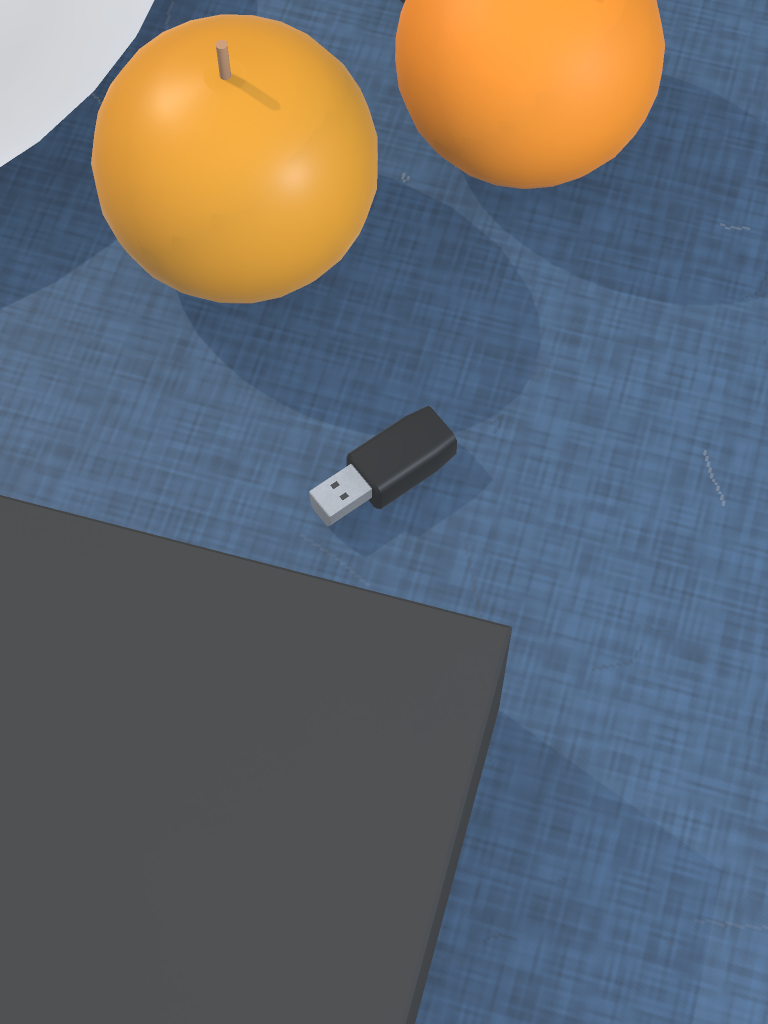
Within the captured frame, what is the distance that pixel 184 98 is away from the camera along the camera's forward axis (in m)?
0.393

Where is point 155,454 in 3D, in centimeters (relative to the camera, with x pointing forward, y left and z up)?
(42.3, 5.3, 1.3)

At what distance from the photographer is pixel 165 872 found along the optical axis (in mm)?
330

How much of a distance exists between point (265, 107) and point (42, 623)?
12.4 centimetres

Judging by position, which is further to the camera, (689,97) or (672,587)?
(689,97)

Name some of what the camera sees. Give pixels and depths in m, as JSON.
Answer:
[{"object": "plug", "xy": [387, 465], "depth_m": 0.409}]

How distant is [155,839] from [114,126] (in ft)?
0.531

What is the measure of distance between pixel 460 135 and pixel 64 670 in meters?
0.160

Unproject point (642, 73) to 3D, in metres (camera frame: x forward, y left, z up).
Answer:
(0.418, -0.060, 0.101)

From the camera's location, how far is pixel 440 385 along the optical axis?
1.413 ft

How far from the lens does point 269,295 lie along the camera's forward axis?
1.371ft

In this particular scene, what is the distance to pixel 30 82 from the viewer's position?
0.451m

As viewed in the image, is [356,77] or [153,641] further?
[356,77]

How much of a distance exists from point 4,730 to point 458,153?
177 millimetres

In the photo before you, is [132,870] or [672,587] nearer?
[132,870]

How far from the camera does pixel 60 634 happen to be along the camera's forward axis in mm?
351

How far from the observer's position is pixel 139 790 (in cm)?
33.7

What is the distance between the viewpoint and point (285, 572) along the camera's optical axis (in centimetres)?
35.6
